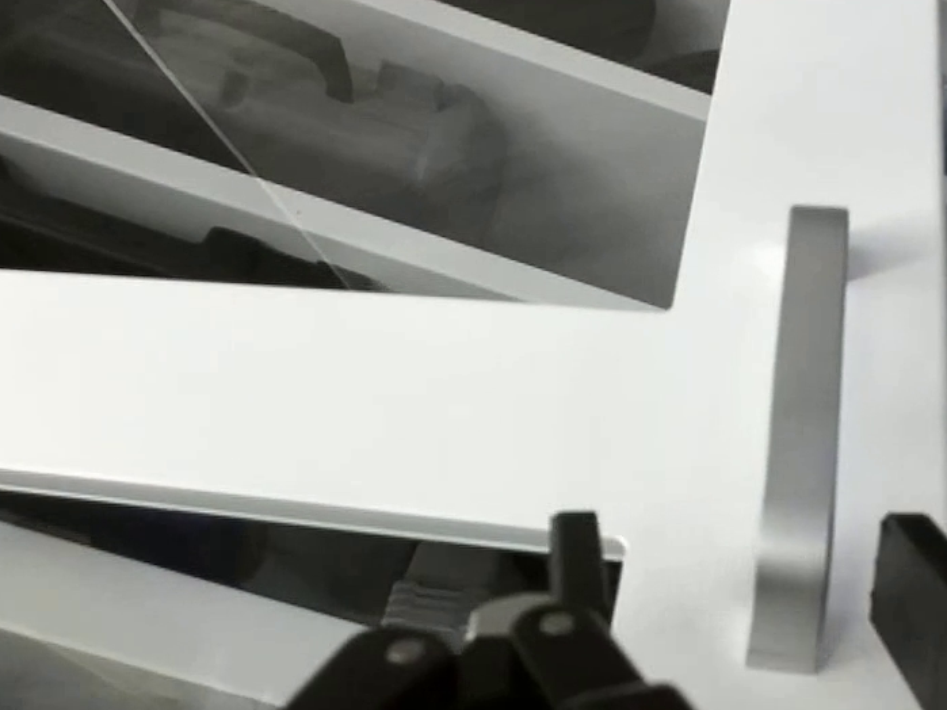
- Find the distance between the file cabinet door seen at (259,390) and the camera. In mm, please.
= 229
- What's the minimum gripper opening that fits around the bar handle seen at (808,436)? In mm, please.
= 12
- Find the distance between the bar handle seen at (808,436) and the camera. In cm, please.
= 18.0
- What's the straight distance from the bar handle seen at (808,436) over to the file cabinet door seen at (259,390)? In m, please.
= 0.125
